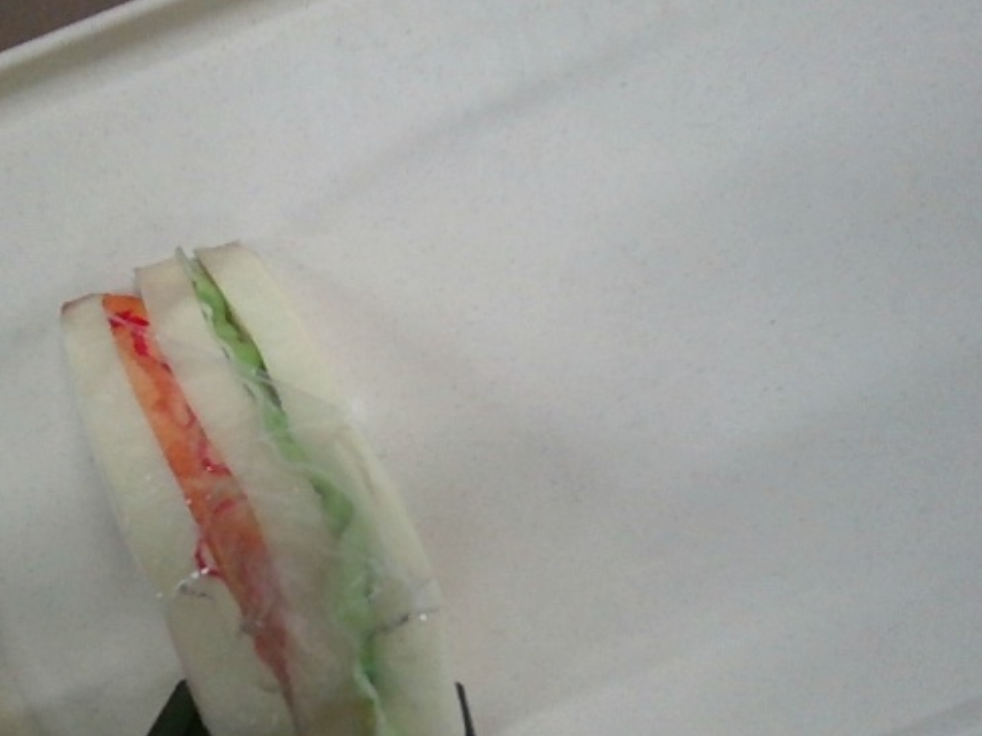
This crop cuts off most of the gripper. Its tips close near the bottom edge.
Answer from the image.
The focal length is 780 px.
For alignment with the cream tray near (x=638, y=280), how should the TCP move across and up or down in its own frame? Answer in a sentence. Shift 78 mm right and 94 mm up.
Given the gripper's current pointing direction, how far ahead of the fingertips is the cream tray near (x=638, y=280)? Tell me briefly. 50 mm more.
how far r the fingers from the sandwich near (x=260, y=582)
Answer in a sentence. The gap is 54 mm.
